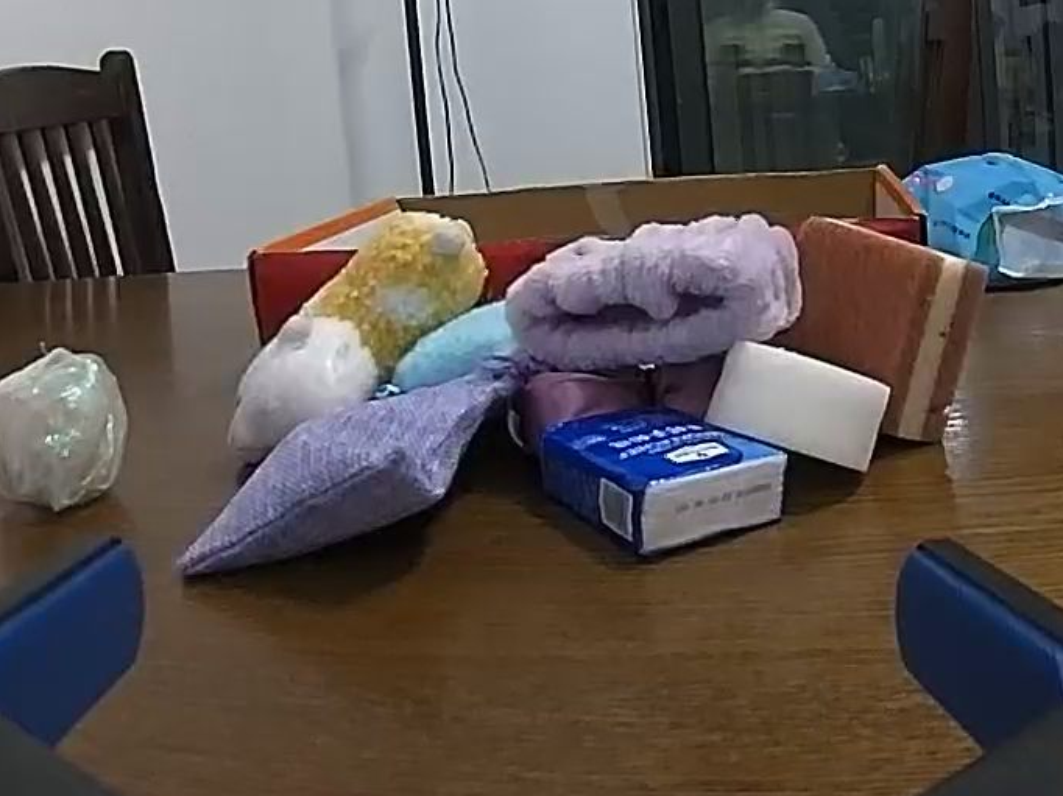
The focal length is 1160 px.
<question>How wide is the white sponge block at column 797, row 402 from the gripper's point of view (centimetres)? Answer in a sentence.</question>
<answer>The real-world width of the white sponge block at column 797, row 402 is close to 3.1 centimetres.</answer>
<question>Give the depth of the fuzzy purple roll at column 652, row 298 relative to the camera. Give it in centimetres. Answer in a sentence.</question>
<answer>The distance from the camera to the fuzzy purple roll at column 652, row 298 is 39.5 centimetres.</answer>
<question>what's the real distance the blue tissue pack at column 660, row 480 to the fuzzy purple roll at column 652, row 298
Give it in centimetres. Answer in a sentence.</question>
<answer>The vector from the blue tissue pack at column 660, row 480 to the fuzzy purple roll at column 652, row 298 has a length of 7.6 centimetres.</answer>
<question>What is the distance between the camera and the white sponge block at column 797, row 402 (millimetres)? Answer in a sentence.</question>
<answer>The estimated depth of the white sponge block at column 797, row 402 from the camera is 371 millimetres.</answer>
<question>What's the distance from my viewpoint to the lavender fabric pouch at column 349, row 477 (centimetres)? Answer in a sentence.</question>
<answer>Seen from the camera, the lavender fabric pouch at column 349, row 477 lies at a depth of 34.1 centimetres.</answer>
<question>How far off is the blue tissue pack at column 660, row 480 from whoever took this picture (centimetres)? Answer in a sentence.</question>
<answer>Looking through the camera, the blue tissue pack at column 660, row 480 is about 34.1 centimetres away.</answer>
